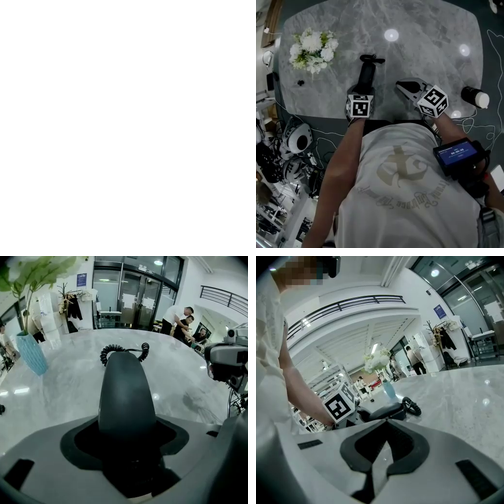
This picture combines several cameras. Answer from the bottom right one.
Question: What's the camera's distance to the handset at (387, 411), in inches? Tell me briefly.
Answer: The depth of the handset at (387, 411) is 8.5 inches.

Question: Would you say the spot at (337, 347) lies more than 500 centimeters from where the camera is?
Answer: no

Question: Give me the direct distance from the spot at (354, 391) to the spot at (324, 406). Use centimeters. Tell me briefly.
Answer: The Euclidean distance from the spot at (354, 391) to the spot at (324, 406) measures 151.8 centimeters.

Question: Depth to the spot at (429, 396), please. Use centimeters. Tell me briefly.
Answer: Measured from the camera, the spot at (429, 396) is 25.3 centimeters away.

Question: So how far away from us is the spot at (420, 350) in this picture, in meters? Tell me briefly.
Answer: Along the camera's viewing axis, the spot at (420, 350) is 2.582 meters out.

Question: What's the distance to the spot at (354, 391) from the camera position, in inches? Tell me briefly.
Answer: The distance from the camera to the spot at (354, 391) is 63.0 inches.

